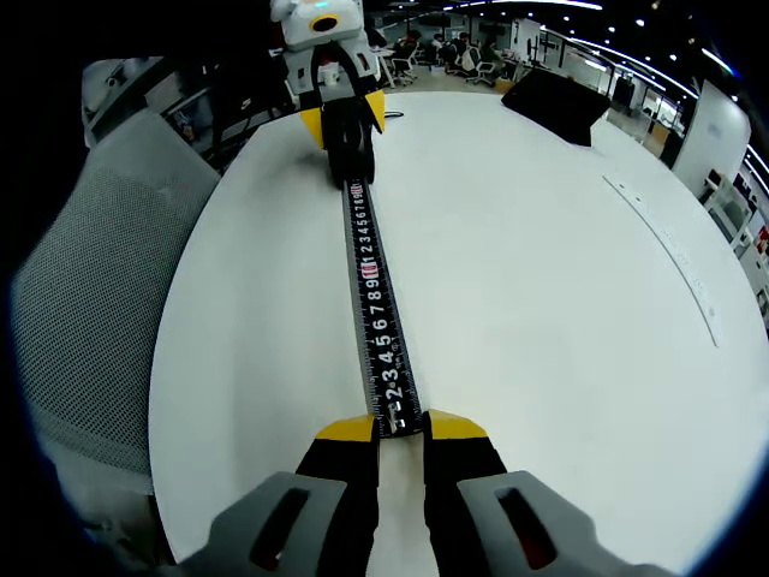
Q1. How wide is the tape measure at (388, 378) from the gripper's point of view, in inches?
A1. 1.0

